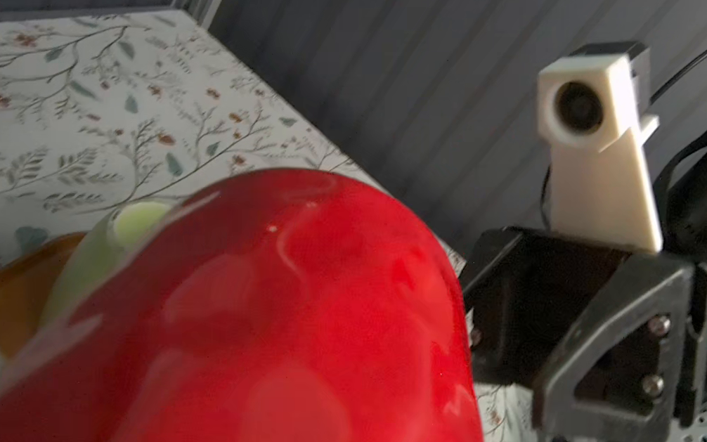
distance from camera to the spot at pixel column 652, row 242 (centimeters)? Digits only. 17.6
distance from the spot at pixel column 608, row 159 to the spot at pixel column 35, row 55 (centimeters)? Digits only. 55.6
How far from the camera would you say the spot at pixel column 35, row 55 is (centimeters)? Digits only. 54.1
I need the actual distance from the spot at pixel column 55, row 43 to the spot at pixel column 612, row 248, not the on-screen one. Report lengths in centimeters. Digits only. 58.7
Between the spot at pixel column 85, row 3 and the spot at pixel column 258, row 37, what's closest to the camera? spot at pixel column 85, row 3
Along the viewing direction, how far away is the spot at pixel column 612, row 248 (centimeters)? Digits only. 16.6
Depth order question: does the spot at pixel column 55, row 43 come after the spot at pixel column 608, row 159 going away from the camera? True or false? True
